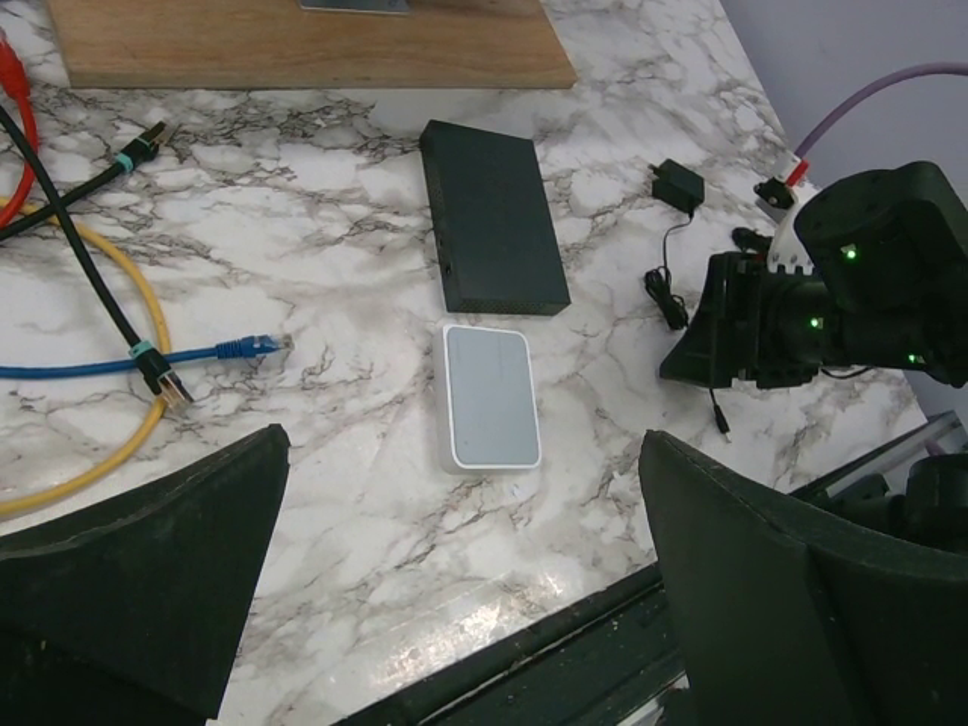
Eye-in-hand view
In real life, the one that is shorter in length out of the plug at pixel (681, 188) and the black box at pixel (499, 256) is the plug.
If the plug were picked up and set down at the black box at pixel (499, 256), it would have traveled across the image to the left.
